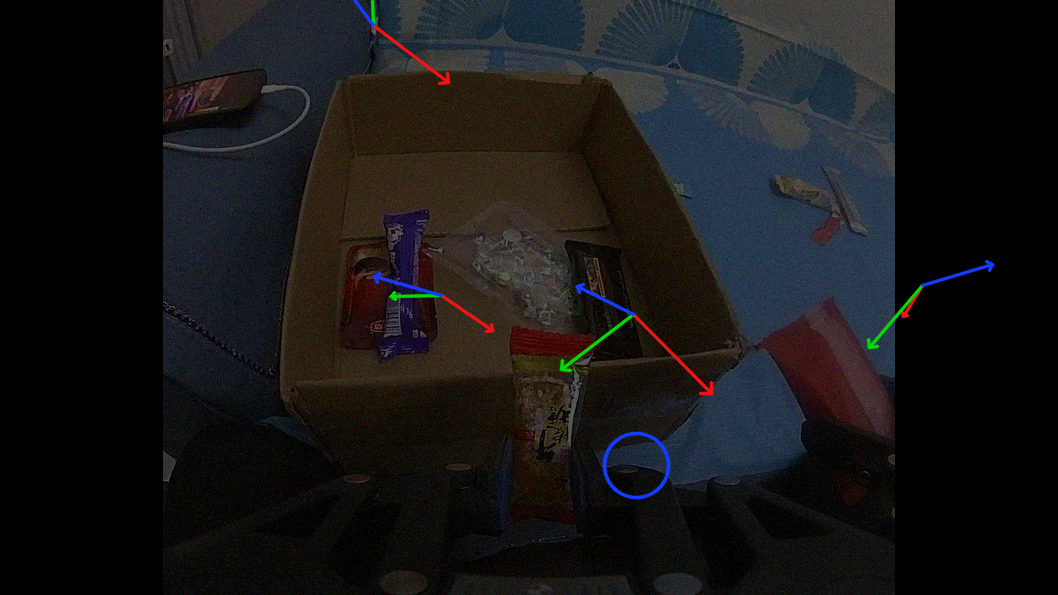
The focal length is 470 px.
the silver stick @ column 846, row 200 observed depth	24.6 inches
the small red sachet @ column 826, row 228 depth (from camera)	22.8 inches
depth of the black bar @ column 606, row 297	15.1 inches
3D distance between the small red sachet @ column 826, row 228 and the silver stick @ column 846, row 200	4.4 inches
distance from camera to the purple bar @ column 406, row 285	13.7 inches
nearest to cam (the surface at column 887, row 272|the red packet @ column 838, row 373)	the red packet @ column 838, row 373
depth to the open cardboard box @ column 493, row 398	10.3 inches
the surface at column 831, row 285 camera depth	20.2 inches
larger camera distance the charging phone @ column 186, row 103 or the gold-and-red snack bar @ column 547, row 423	the charging phone
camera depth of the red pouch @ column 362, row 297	14.7 inches
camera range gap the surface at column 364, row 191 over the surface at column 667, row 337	3.2 inches
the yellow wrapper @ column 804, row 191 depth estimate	23.6 inches
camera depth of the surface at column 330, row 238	14.5 inches
